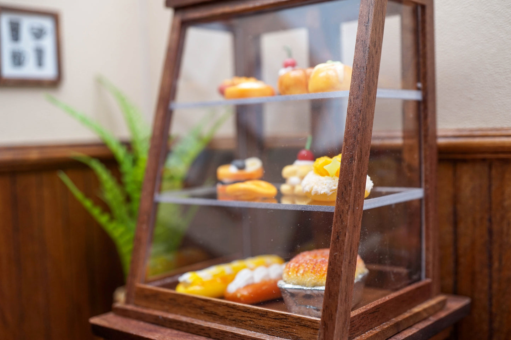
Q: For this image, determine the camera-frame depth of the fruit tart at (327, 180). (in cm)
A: 16.7 centimeters
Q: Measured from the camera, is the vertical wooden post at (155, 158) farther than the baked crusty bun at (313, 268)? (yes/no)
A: yes
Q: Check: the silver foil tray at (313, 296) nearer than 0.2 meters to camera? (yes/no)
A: yes
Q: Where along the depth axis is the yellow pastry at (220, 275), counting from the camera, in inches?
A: 7.6 inches
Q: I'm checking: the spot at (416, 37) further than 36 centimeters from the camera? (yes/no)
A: no
